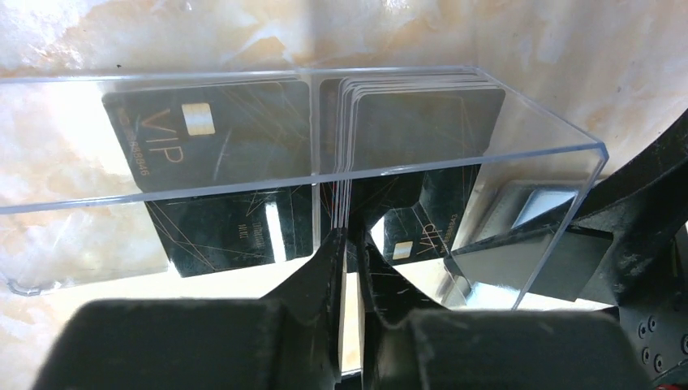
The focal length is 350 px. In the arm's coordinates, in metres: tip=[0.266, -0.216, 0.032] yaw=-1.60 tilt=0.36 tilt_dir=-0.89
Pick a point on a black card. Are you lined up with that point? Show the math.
Black card: pixel (218, 134)
Going straight down, the gripper lands at: (338, 211)
Error right in the picture ~ -0.044 m
Error up in the picture ~ 0.048 m
Picture right, in the arm's axes = (cos(yaw), sin(yaw)) = (cos(-1.60), sin(-1.60)) = (-0.029, -1.000)
Picture up, in the arm's axes = (-sin(yaw), cos(yaw)) = (1.000, -0.029)
Move = error right * picture right + error up * picture up = -0.044 * (-0.029, -1.000) + 0.048 * (1.000, -0.029) = (0.049, 0.043) m
New position = tip + move = (0.266, -0.216) + (0.049, 0.043) = (0.315, -0.173) m
Length of the move = sqrt(0.049**2 + 0.043**2) = 0.065 m
Lined up (within 0.02 m)? 0.065 >= 0.02, so no
